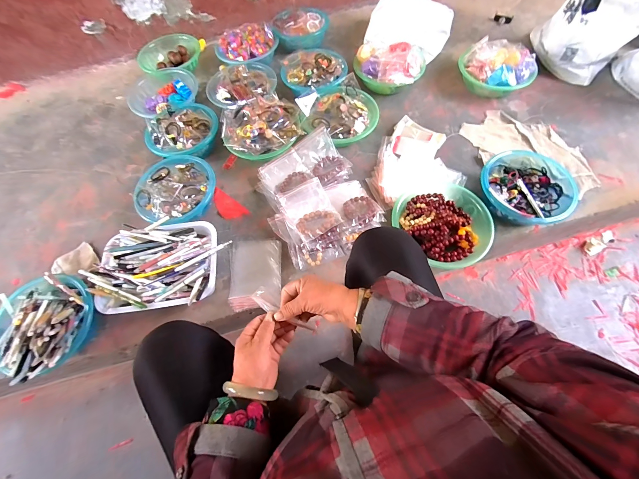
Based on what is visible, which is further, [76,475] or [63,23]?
[63,23]

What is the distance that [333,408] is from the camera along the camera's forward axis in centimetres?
29.2

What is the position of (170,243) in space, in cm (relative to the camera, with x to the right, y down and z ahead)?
(-36.2, 0.9, 67.5)

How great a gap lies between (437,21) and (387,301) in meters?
1.28

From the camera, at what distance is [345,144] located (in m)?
0.87

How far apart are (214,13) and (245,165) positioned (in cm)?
77.1

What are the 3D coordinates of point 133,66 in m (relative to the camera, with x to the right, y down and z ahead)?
(-0.784, -0.731, 1.170)

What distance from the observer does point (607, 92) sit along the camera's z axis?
953mm

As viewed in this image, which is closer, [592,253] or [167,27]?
[592,253]

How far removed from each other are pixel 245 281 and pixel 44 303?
0.46m

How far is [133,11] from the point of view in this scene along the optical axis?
104.6cm

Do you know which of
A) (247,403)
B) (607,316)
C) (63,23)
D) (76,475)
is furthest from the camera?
(63,23)

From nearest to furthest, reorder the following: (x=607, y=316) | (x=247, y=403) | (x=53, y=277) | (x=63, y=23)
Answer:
(x=247, y=403) < (x=53, y=277) < (x=607, y=316) < (x=63, y=23)

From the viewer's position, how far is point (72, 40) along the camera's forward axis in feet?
3.54

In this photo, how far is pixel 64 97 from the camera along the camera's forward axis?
1125 millimetres

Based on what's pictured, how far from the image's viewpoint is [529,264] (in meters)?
0.89

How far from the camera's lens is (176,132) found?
0.83m

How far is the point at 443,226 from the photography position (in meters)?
0.68

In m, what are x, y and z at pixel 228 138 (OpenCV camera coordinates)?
(-0.278, -0.308, 0.844)

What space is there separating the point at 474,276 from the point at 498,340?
65.1cm

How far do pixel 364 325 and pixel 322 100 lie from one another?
0.78m

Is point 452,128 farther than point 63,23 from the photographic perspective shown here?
No

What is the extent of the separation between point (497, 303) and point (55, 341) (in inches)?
45.33
